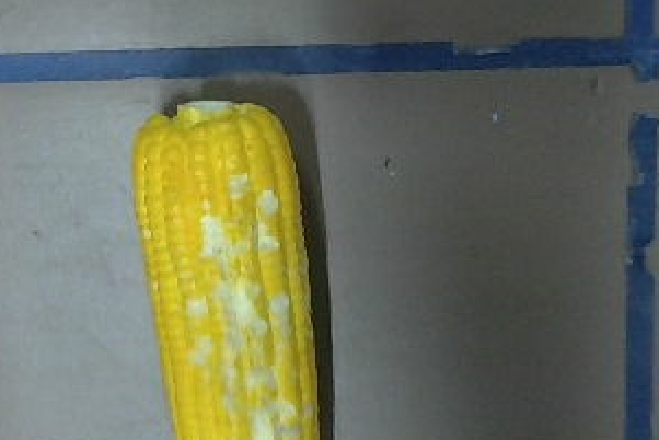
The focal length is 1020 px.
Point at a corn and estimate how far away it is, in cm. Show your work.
Position in the image: (213, 169)
Opposite edges: (165, 373), (313, 357)
Size in pixels = sqrt((313 - 165)**2 + (373 - 357)**2) = 149 px
Physical size ~ 4.6 cm
Depth = focal length * physical size / size in pixels = 1020 * 4.6 / 149 = 31.5 cm
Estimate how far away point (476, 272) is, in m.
0.35
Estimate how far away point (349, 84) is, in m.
0.34
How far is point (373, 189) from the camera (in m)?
0.35
